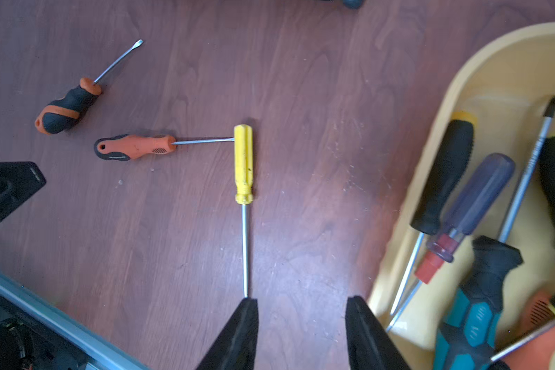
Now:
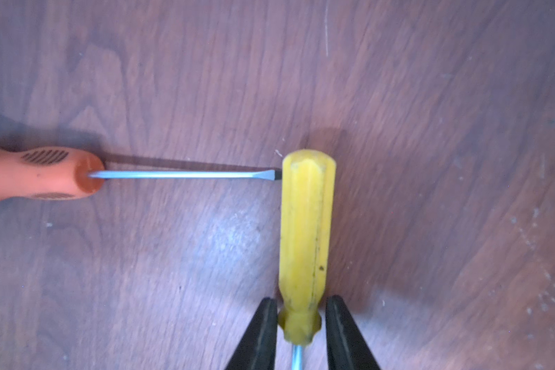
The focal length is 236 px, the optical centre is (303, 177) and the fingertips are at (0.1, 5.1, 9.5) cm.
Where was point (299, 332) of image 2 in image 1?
[243, 198]
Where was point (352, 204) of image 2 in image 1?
[266, 148]
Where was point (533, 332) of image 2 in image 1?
[349, 201]
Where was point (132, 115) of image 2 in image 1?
[188, 122]
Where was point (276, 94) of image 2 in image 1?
[237, 109]
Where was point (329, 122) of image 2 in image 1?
[255, 116]
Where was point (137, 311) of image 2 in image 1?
[182, 208]
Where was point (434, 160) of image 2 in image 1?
[294, 126]
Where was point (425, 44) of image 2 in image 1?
[285, 87]
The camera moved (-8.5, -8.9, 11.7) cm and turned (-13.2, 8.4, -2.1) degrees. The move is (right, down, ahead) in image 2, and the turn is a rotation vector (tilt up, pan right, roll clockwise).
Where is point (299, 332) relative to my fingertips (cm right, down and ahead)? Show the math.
Match in image 1: (243, 198)
Lens distortion: small
Without the rotation = (243, 198) rotated by (13.2, -8.4, 2.1) degrees = (204, 140)
Shift in y = 140 - 332 = -192 px
Pixels from centre = 140 - 177 = -37 px
Depth = (focal length * move down - pixels from centre * move ahead) / shift = (236 * (-8.9) - (-37) * 11.7) / (-192) = (-2100.4 - (-432.9)) / (-192) = -1667.5 / (-192) = 8.7 cm
Right of the camera ~ -0.1 cm
Down from the camera ~ 5.3 cm
From the fingertips = (right, down, depth) - fingertips = (-0.1, 5.3, 8.7) - (0.1, 5.1, 9.5) = (-0.2, 0.2, -0.8) cm
Between the fingers? yes
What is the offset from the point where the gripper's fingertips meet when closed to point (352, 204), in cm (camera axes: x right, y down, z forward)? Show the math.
Match in image 1: (266, 148)
Lens distortion: small
Without the rotation = (266, 148) rotated by (13.2, -8.4, 2.1) degrees = (228, 86)
Shift in x = 228 - 352 = -124 px
Pixels from centre = 228 - 303 = -75 px
Depth = (focal length * move right - pixels from centre * move ahead) / shift = (236 * (-8.5) - (-75) * 11.7) / (-124) = (-2006 - (-877.5)) / (-124) = -1128.5 / (-124) = 9.1 cm
Right of the camera = (x - centre x) * depth / focal length = (352 - 303) * 9.1 / 236 = 1.9 cm
Down from the camera = (y - centre y) * depth / focal length = (204 - 177) * 9.1 / 236 = 1.0 cm
From the fingertips = (right, down, depth) - fingertips = (1.9, 1.0, 9.1) - (0.1, 5.1, 9.5) = (1.8, -4.1, -0.4) cm
Between the fingers? no
